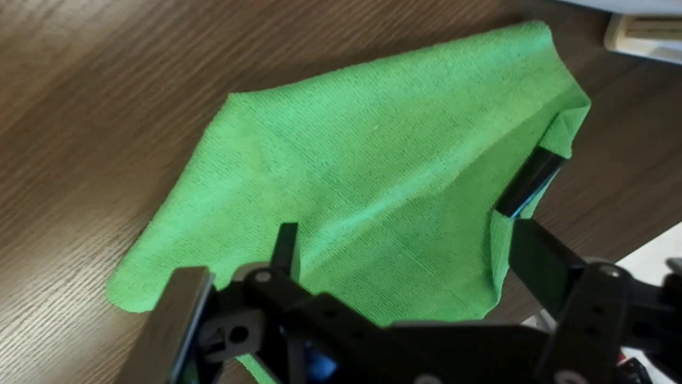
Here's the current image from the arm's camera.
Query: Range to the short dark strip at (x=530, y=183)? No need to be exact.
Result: It's roughly 26 cm from the lens.
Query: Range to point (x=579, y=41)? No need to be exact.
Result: It's roughly 24 cm from the lens.
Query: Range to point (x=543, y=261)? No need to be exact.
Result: It's roughly 14 cm from the lens.
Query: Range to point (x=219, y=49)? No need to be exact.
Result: It's roughly 21 cm from the lens.
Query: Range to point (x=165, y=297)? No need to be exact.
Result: It's roughly 10 cm from the lens.
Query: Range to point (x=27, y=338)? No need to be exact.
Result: It's roughly 28 cm from the lens.
